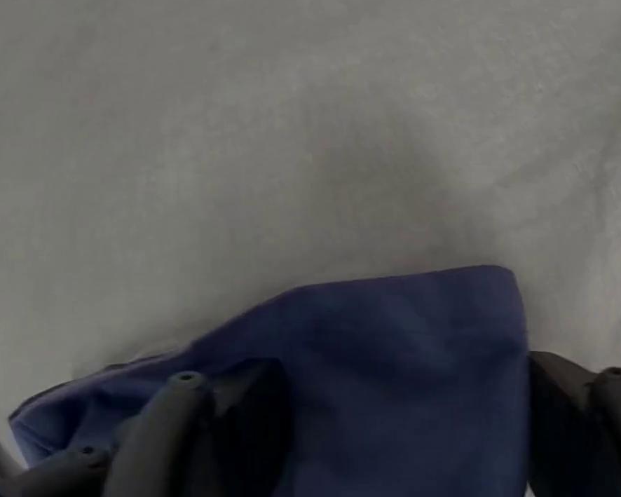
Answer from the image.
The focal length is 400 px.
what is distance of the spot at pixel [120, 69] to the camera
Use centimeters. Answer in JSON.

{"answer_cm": 18.2}

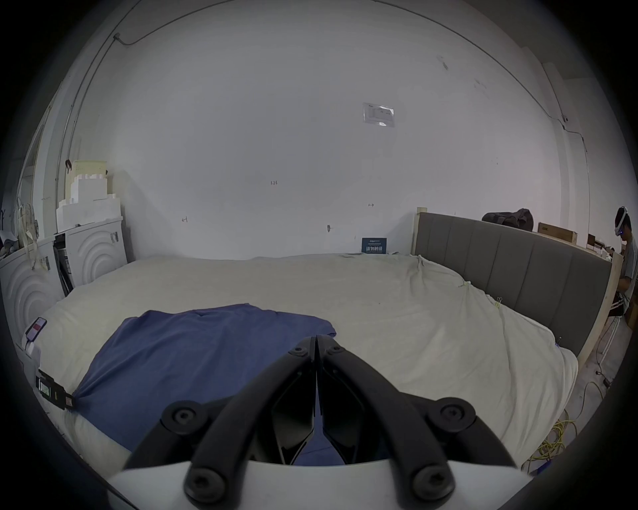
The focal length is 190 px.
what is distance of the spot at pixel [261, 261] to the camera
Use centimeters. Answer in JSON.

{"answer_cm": 105.6}

